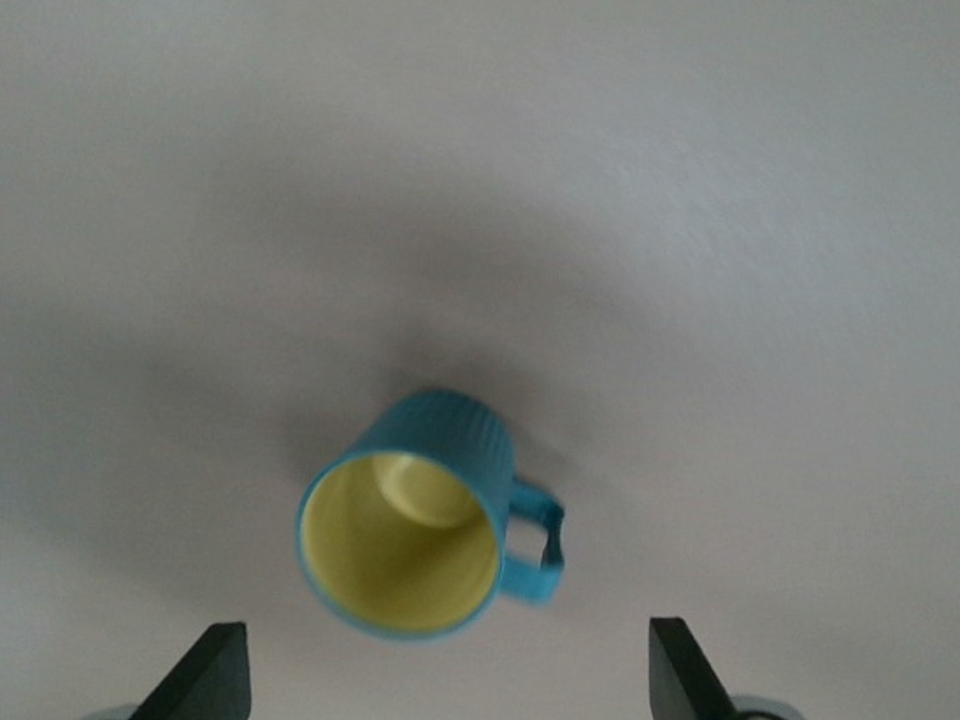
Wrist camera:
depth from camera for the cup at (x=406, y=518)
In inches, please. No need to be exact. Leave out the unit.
14

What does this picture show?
A blue mug with a yellow inside is on a plain pale surface, with two dark gripper fingers at the bottom edge of the view.

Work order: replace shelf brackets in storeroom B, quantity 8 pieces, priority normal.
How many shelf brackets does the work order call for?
8 pieces

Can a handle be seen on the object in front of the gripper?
Yes, a handle sticks out from its right side.

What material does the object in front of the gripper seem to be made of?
It looks like ceramic, though that is hard to confirm by sight.

